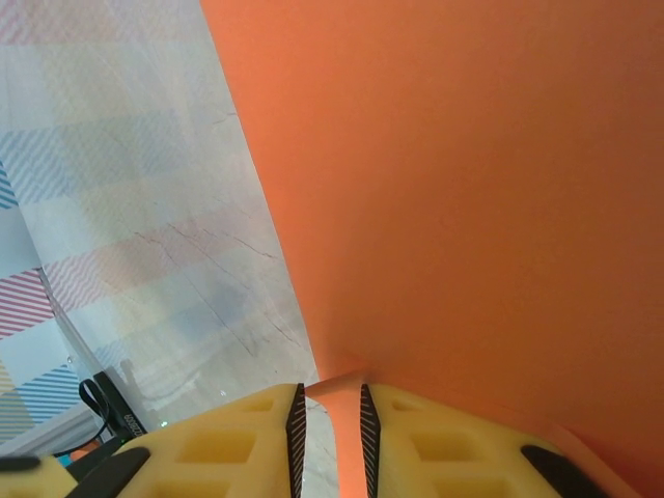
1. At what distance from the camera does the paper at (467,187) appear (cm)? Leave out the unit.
5.9
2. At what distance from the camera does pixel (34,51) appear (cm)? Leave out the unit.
19.1
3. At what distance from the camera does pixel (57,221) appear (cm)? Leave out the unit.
30.5
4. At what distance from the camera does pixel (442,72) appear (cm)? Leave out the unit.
5.6
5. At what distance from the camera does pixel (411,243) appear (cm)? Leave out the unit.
7.0
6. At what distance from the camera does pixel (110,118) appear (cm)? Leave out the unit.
15.1
